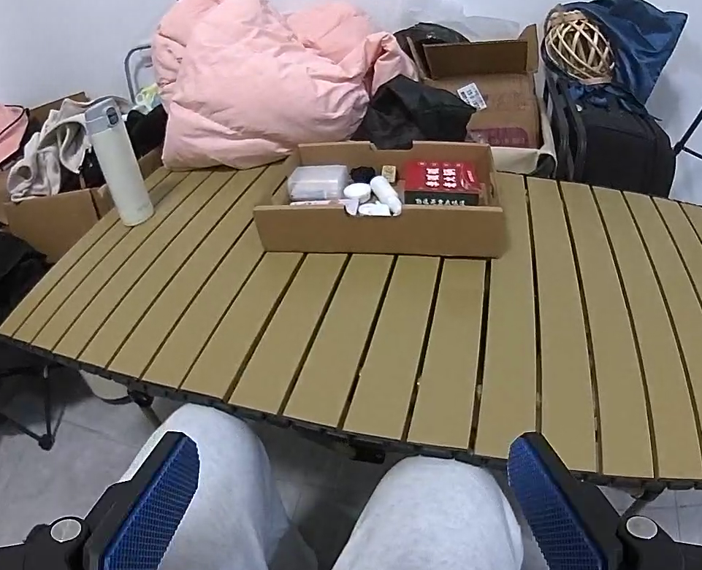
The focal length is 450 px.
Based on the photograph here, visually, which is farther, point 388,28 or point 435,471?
point 388,28

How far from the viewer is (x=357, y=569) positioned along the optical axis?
0.918 ft

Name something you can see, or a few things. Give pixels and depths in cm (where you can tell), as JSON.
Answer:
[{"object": "shallow cardboard box", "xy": [384, 236], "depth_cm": 54.2}, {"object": "red box", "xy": [446, 185], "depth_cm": 62.2}, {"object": "clear plastic case", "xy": [316, 182]}, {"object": "slatted wooden table", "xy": [435, 330], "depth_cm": 45.8}, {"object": "white bottle", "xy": [117, 163], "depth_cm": 64.2}]

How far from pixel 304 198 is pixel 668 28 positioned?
0.929m

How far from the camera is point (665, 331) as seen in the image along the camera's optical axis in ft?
1.363

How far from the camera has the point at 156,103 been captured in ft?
3.259

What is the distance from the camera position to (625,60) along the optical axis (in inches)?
31.35

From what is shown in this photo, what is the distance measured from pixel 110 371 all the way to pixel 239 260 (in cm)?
22.6

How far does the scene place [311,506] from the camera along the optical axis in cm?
78.0

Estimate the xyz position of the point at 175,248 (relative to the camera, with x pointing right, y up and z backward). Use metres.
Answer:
(-0.263, 0.057, -0.639)

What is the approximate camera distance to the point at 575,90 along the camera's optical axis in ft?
2.930

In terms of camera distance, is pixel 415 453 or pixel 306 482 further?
pixel 306 482

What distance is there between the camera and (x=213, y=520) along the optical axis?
0.323 metres

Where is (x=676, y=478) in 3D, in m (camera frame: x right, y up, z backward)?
(0.286, -0.164, -0.288)

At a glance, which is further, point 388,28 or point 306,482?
point 388,28

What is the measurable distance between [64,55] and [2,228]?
2.332 ft

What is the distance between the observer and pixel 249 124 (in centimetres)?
75.0

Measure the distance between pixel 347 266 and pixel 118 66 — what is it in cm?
128.9
